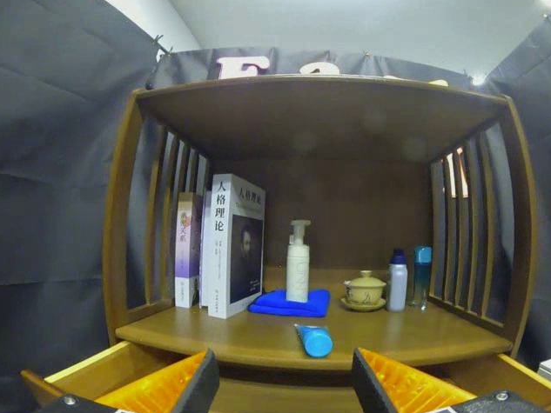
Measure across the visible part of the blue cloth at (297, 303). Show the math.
True size ≈ 13.7 cm
Opposite edges: (253, 303), (328, 303)
Size in the image = 328 - 253 = 75 px
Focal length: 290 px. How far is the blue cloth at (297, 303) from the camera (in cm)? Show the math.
Distance = focal length × true size / size in the image = 290 × 13.7 / 75 = 53.0 cm
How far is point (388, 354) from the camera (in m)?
0.29
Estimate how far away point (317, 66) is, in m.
1.22
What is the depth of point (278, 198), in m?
0.67
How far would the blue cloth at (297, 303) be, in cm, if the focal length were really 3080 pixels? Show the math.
Distance = focal length × true size / size in the image = 3080 × 13.7 / 75 = 562.6 cm
